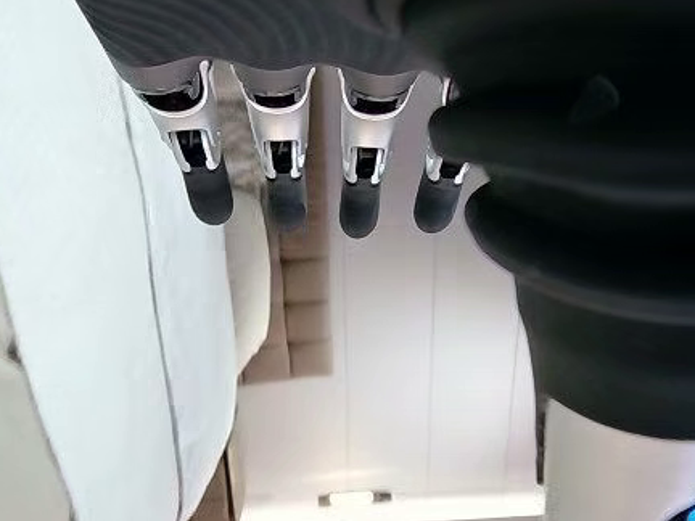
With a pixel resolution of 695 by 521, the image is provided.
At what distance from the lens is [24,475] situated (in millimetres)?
453

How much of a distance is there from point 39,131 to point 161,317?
1.380 feet

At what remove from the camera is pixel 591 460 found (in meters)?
0.067

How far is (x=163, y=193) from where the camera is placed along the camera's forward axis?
0.906 meters

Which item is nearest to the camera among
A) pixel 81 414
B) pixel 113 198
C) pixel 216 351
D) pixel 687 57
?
pixel 687 57

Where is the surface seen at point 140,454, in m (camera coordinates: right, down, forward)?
(-0.334, 0.312, 0.759)

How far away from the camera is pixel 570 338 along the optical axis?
6.2 cm

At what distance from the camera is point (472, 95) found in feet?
0.214

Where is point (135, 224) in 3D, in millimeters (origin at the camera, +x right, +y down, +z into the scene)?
(-338, -57, 800)

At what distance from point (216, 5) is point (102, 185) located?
688 mm

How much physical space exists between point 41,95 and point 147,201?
0.948ft

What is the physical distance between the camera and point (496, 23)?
5.8 cm

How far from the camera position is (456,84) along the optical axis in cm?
6.7

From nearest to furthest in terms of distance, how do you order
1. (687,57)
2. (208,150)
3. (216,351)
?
(687,57) < (208,150) < (216,351)

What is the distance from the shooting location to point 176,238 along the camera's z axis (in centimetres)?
94.2

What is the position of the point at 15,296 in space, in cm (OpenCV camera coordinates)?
(-31.9, 3.4, 46.4)

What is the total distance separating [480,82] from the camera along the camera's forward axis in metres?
0.064

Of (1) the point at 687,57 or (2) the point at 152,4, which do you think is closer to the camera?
(1) the point at 687,57

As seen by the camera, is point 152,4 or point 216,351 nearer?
point 152,4

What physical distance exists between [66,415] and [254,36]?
0.585 m

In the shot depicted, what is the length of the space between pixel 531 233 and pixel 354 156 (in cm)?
11.3

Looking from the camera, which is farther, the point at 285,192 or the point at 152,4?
the point at 285,192

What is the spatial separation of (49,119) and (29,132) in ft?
0.156
